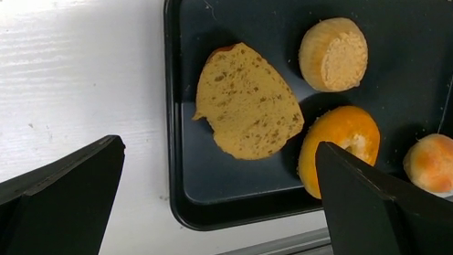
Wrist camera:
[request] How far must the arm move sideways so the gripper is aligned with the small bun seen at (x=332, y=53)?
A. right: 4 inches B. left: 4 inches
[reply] A
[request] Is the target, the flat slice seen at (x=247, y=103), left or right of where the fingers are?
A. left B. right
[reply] B
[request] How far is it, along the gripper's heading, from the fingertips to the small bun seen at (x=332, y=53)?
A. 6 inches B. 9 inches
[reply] A
